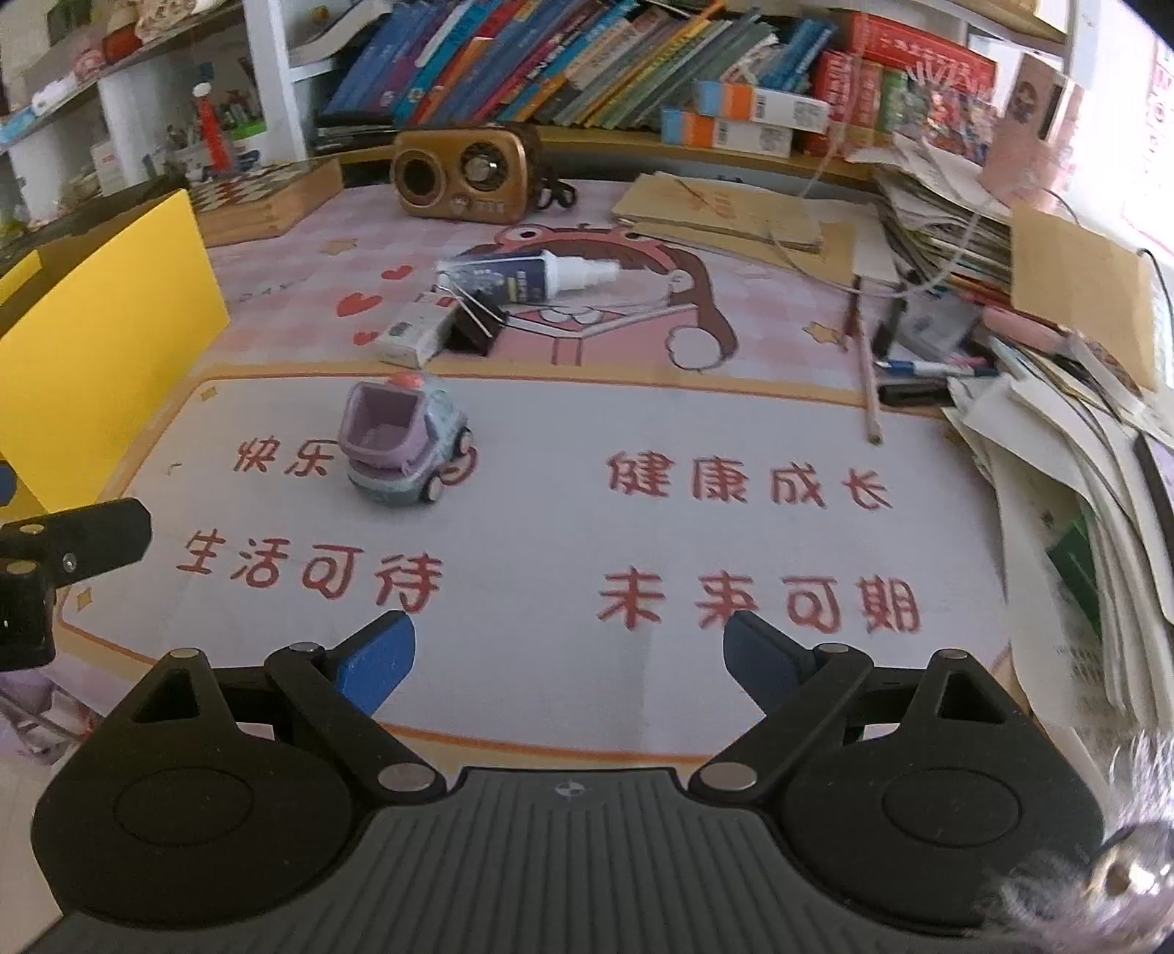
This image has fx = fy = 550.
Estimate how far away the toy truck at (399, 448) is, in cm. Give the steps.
Actual span ≈ 5.5 cm
Endpoints: (384, 502), (421, 376)
Span in pixels = sqrt((421 - 384)^2 + (502 - 376)^2) = 131 px
Depth = focal length * actual span / span in pixels = 550 * 5.5 / 131 = 23.1 cm
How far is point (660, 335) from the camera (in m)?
0.314
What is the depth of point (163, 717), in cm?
6.3
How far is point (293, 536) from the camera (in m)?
0.223
